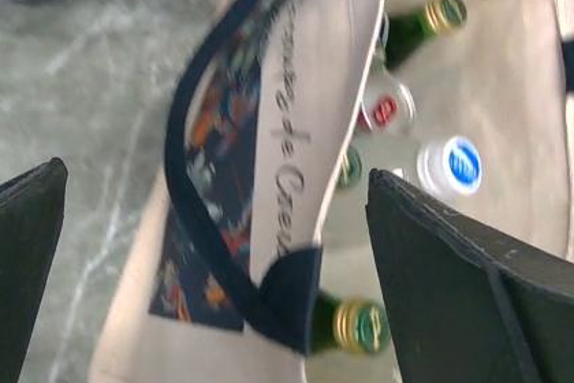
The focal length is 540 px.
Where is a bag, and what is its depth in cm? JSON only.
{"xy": [202, 349], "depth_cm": 28.7}
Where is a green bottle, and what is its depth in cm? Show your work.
Position in the image: (351, 323)
Edges: (349, 351), (351, 298)
Apparent size = sqrt((351 - 349)**2 + (351 - 298)**2) = 53 px
Real size ~ 2.5 cm
Distance = focal length * real size / apparent size = 540 * 2.5 / 53 = 25.5 cm
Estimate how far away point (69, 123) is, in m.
0.41
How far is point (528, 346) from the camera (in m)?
0.07
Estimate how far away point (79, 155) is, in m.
0.41
